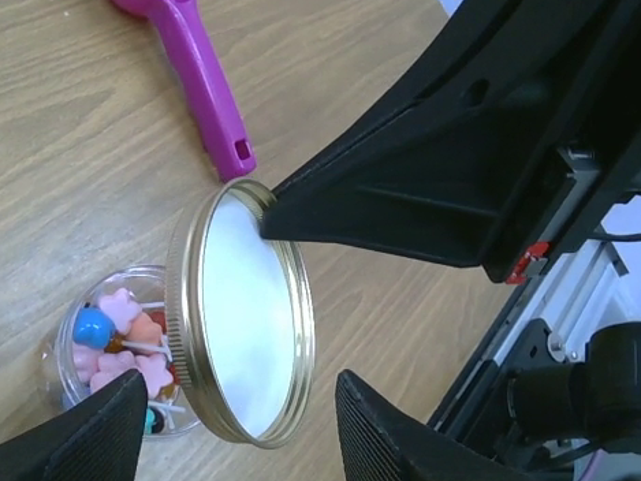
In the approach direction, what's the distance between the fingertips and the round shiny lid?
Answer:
30 millimetres
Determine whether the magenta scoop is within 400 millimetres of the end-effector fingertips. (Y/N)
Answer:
Y
